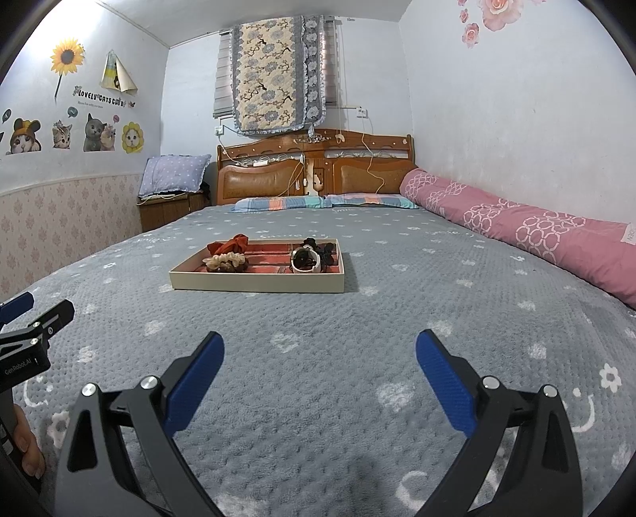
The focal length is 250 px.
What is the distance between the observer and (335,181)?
1.97 m

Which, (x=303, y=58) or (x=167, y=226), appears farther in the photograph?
(x=303, y=58)

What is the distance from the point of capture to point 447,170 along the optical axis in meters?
1.47

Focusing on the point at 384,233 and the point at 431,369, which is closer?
the point at 431,369

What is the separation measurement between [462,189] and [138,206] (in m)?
2.54

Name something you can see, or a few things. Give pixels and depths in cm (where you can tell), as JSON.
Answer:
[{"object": "cream tray", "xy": [254, 286], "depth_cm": 40.7}, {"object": "white-strapped watch", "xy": [305, 263], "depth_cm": 49.2}, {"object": "orange scrunchie", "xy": [229, 245], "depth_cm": 51.0}, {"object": "rolled pink quilt", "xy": [537, 235]}, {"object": "black scrunchie", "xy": [326, 249], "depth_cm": 53.0}]

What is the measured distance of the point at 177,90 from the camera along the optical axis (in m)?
1.80

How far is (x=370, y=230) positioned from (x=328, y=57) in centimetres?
198.2

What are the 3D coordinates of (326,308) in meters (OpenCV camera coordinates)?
(0.012, 0.070, 0.360)

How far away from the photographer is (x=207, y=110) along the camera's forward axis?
1.91 metres

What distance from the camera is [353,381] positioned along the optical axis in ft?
0.70

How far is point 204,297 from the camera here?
0.39 m

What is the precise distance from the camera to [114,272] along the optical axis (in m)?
0.49

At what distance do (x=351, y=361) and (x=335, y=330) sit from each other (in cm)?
6.3

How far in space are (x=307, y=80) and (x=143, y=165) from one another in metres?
1.73

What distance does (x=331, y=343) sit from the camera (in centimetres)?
27.8

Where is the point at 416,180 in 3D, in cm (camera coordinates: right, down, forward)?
(73.0, -60.3, 166.4)

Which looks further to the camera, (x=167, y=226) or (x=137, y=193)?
(x=137, y=193)
